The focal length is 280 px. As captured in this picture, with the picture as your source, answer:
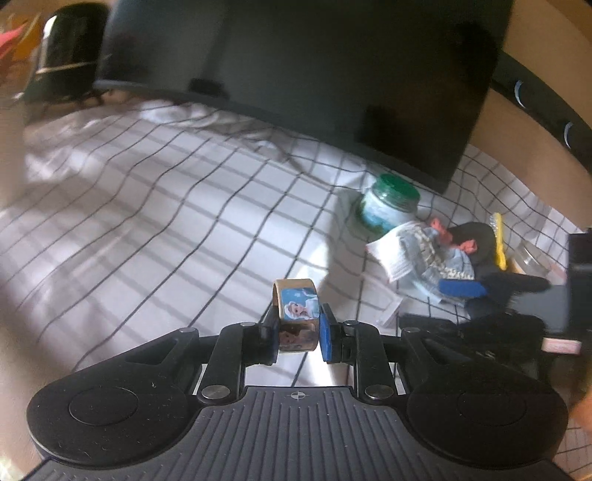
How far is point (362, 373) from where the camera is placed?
0.226ft

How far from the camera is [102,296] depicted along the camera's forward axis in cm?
18.9

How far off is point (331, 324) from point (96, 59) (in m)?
0.70

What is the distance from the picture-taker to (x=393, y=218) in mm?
347

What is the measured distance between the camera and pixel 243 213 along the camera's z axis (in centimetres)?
29.4

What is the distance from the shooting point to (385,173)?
1.512 ft

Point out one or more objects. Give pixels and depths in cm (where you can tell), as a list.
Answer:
- clear jar (533,259)
- tabletop (166,222): 27.8 cm

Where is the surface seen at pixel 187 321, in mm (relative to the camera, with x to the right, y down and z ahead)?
(-87, 65, 204)

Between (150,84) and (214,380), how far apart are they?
1.765ft

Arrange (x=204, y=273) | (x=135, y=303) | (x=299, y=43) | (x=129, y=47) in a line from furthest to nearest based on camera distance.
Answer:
(x=129, y=47) > (x=299, y=43) > (x=204, y=273) > (x=135, y=303)

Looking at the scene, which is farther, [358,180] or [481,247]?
[358,180]

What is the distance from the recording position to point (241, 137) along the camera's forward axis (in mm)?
446

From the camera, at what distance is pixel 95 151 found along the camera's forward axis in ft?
0.99

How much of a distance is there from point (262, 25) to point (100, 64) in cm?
39.0

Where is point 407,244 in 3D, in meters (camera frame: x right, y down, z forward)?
(0.130, 0.004, 0.306)

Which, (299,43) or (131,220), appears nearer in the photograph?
(131,220)

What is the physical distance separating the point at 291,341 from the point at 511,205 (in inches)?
21.89

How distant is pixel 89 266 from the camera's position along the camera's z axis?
0.669 ft
